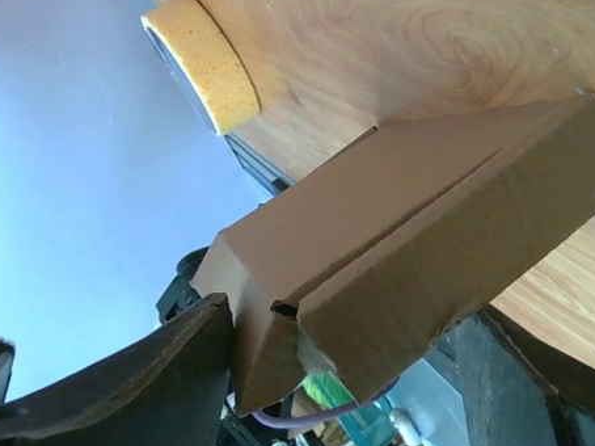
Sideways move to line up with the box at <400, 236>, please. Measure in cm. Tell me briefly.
About 1.8 cm to the right, I think.
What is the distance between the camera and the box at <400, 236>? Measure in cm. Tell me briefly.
11.9 cm, roughly.
